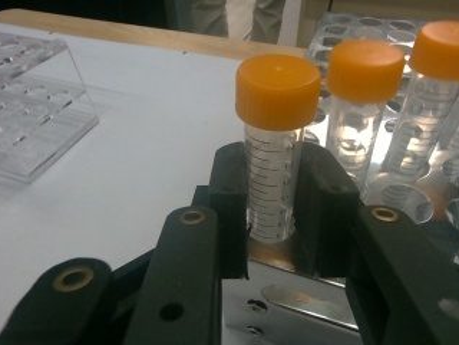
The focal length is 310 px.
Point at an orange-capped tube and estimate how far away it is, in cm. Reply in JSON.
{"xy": [278, 81], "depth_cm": 6.5}
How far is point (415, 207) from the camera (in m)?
0.117
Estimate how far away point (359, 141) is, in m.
0.101
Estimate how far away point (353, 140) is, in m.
0.101
